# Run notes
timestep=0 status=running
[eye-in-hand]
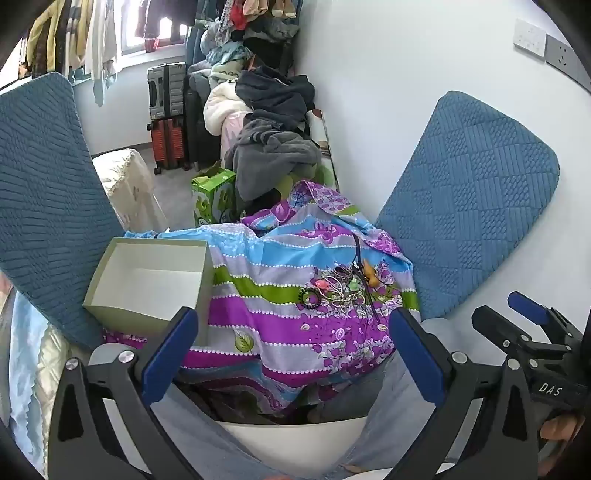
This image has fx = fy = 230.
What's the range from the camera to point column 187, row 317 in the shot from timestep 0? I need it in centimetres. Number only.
9.5

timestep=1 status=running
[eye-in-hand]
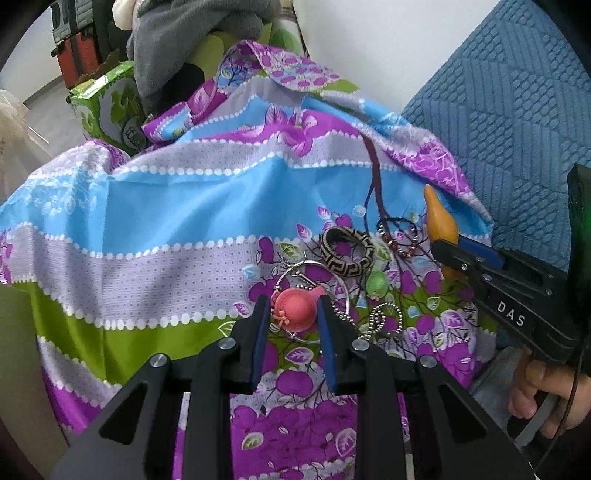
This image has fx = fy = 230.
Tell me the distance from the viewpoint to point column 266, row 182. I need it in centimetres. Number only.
18.1

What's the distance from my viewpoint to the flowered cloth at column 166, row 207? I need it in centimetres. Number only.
16.3

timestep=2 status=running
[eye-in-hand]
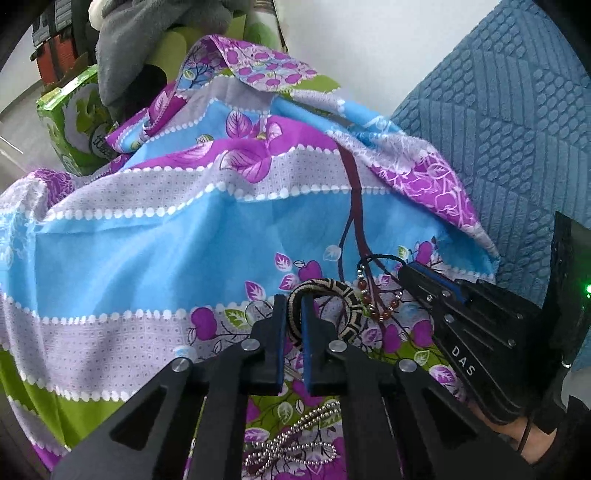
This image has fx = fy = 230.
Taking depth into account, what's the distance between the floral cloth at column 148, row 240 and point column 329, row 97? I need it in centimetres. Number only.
21.3

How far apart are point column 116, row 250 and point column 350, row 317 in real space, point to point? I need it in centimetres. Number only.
15.6

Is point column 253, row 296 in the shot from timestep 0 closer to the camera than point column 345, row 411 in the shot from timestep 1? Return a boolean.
False

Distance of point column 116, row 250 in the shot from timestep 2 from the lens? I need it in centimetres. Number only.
11.8

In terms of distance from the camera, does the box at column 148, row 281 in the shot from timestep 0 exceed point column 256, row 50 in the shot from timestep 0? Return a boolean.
False

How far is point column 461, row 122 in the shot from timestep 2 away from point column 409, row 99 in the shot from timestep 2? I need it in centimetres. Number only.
6.0

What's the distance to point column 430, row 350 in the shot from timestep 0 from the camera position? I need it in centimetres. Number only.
7.2

